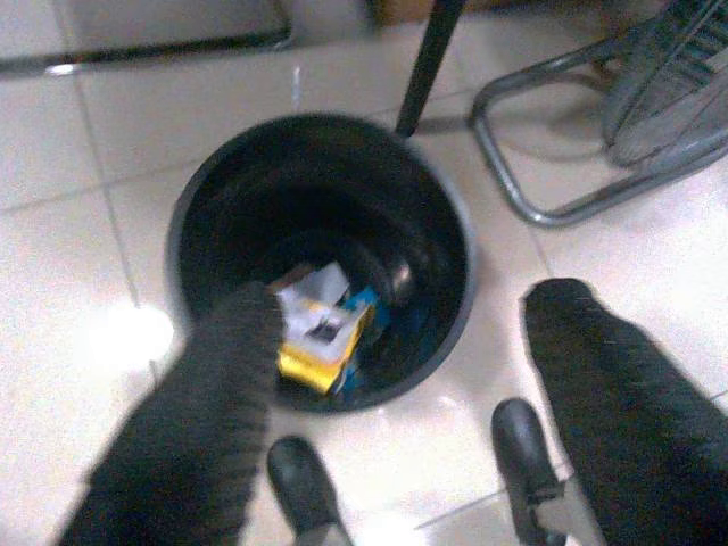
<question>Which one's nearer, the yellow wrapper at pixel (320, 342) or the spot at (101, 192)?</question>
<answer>The yellow wrapper at pixel (320, 342), it seems.</answer>
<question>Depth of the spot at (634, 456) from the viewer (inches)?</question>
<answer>Close to 2.5 in.</answer>
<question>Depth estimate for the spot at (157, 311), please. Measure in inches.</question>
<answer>Close to 23.0 in.</answer>
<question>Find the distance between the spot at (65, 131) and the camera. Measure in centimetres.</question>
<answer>I'd say 60.6 cm.</answer>
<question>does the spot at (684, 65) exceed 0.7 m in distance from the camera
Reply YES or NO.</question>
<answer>NO</answer>
